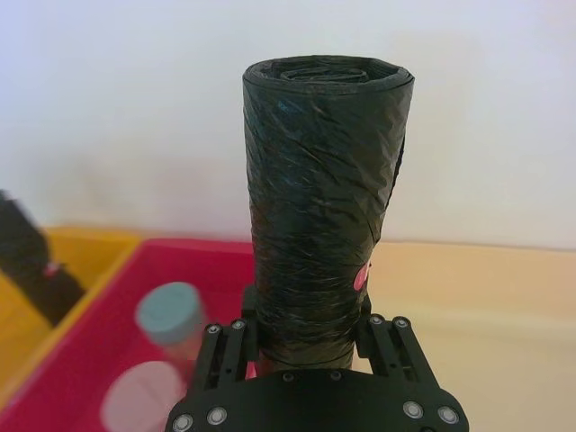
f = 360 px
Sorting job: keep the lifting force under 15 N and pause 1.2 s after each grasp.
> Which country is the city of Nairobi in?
Kenya
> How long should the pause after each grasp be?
The pause should be 1.2 s.
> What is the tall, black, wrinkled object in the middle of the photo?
A roll of black plastic bags
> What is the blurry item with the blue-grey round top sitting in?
The red bin
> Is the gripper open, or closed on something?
The gripper is closed on an object.
> Checking: how far is the roll at pixel (324, 199) from my camera right now? Report lengths in centimeters.
9.8 cm
> Could you figure out which of the point at (316, 358) and the point at (218, 31) is farther away?
the point at (218, 31)
